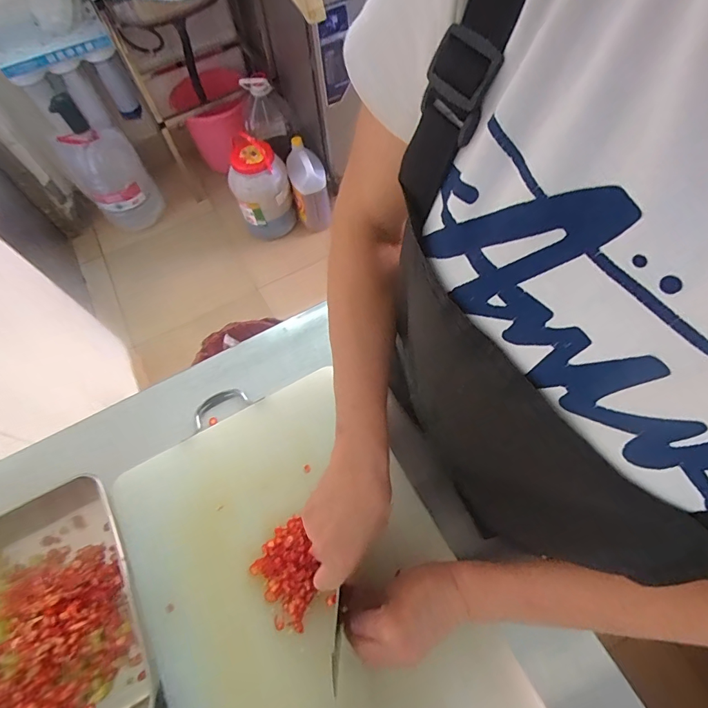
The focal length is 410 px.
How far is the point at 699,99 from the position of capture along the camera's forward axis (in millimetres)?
114

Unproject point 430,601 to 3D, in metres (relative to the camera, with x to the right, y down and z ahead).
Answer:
(0.066, 0.213, 0.356)

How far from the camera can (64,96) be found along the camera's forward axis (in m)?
1.37

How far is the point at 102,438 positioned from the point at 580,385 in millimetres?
599

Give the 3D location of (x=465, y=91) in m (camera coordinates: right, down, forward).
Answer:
(0.044, -0.102, 0.161)

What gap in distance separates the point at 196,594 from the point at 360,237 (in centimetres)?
41.5

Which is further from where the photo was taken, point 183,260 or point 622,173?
point 183,260

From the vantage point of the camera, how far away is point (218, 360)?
58.8 cm

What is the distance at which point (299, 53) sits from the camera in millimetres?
1443

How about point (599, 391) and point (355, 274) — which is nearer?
point (599, 391)

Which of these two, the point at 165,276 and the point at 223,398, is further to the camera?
the point at 165,276

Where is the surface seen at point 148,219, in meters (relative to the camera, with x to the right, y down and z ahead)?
(-0.866, -0.567, 1.742)

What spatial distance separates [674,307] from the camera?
0.14m

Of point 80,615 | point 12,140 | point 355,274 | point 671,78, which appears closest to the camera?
point 671,78

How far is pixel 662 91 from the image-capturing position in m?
0.12

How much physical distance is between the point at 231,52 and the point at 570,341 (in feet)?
6.92

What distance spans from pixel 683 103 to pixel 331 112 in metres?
1.42

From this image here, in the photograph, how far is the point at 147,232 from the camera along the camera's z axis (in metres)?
1.75

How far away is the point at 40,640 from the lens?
1.357 ft

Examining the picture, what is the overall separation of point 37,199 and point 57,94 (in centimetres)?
42.0

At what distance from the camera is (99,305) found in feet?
5.07

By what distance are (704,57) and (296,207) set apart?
1.58 meters

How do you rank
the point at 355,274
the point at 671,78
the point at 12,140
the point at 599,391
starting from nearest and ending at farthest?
the point at 671,78 → the point at 599,391 → the point at 355,274 → the point at 12,140
